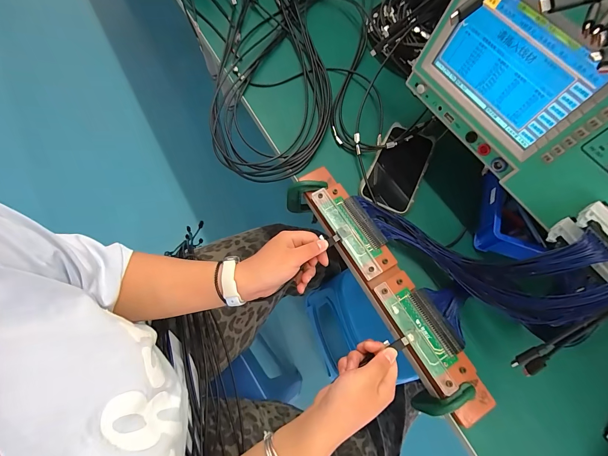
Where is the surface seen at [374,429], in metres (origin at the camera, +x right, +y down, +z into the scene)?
(0.136, 0.389, 0.579)

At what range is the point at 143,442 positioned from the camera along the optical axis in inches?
10.33

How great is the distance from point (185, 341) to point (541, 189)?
528 mm

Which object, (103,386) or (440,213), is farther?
(440,213)

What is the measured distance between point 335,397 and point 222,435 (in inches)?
9.81

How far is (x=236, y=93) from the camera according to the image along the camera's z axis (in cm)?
51.2

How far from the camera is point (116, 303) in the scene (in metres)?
0.351

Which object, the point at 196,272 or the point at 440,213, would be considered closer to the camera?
the point at 196,272

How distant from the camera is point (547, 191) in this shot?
0.325m

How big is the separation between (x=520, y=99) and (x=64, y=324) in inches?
18.96

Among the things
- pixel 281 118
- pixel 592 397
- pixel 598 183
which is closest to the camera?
pixel 598 183

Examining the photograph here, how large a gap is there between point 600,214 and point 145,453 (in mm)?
462

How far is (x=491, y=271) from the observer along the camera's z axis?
1.069ft

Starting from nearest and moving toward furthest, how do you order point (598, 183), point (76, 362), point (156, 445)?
point (76, 362)
point (156, 445)
point (598, 183)

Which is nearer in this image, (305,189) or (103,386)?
(103,386)

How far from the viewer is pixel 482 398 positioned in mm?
340

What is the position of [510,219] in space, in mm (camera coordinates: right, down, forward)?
(298, -12, 432)

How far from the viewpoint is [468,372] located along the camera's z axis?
0.344m

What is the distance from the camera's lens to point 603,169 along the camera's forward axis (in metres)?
0.279

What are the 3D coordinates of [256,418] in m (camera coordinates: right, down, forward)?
(-0.078, 0.314, 0.494)

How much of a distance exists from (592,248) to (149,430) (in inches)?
17.16

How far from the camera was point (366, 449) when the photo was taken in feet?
1.730

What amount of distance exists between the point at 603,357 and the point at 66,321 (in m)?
0.579
